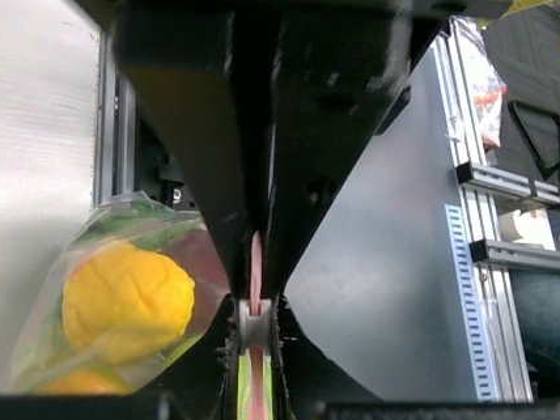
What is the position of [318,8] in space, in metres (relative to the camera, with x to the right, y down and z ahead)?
(0.006, -0.033, 0.087)

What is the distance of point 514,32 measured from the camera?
3259mm

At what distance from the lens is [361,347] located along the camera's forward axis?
572mm

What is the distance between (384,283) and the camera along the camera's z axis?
0.63m

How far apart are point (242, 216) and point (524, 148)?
2.98 metres

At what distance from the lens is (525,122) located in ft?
9.45

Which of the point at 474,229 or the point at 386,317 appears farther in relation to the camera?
the point at 474,229

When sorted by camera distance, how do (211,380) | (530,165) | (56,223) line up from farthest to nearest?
(530,165) → (56,223) → (211,380)

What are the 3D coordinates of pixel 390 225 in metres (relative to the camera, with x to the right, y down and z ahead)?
(0.143, 0.021, 0.669)

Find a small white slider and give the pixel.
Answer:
[257,322]

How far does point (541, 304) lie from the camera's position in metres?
0.82

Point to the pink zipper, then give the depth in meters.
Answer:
(257,270), 0.153 meters

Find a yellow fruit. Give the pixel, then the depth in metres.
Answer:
(127, 300), 0.244 metres

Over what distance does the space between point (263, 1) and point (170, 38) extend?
18 millimetres

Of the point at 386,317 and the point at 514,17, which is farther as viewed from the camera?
the point at 514,17

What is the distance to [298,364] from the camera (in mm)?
94

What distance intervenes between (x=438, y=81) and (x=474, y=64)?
317 millimetres

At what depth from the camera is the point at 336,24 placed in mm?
89

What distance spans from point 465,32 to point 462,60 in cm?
25.8

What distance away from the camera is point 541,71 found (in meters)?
3.29
